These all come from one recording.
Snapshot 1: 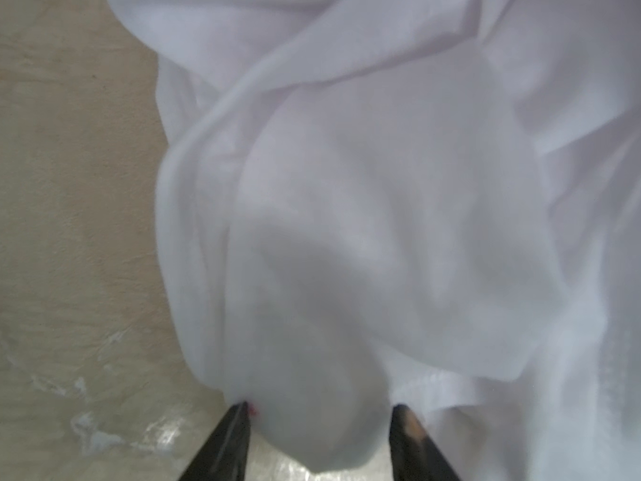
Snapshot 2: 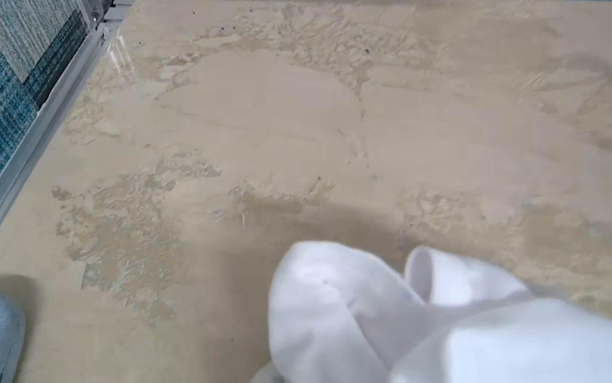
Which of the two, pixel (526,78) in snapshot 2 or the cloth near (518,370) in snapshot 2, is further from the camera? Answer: Pixel (526,78) in snapshot 2
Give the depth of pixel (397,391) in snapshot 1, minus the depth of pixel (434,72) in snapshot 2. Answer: -24.4 centimetres
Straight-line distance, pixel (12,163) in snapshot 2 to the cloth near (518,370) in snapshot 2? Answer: Approx. 40.7 centimetres
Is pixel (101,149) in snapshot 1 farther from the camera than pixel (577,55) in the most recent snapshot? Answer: No
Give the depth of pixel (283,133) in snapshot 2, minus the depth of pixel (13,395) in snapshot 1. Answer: 18.2 centimetres
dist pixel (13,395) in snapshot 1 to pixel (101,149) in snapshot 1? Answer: Approx. 8.5 centimetres
